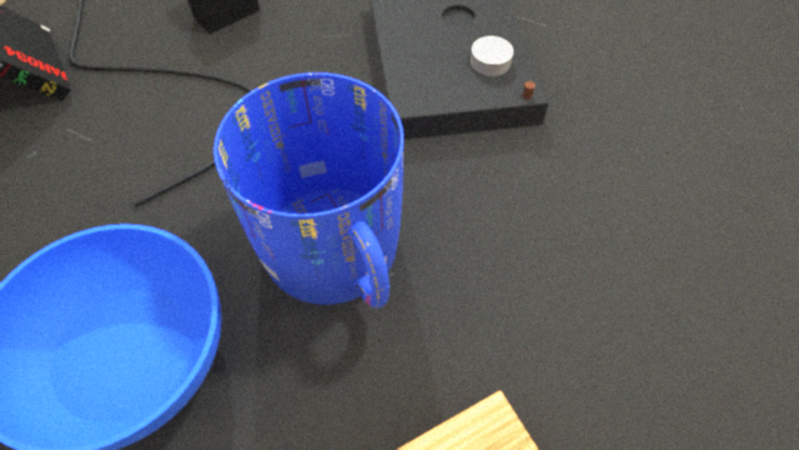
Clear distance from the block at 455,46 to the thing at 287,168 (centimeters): 5.3
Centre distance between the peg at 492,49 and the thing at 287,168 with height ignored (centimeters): 19.0
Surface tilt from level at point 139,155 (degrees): 0
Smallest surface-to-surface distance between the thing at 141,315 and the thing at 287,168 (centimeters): 2.8
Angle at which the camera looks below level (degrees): 57
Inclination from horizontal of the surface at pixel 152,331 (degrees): 0
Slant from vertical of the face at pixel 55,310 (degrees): 48
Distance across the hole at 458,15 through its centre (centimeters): 2.7
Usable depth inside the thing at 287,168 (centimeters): 10.2
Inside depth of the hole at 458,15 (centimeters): 0.5
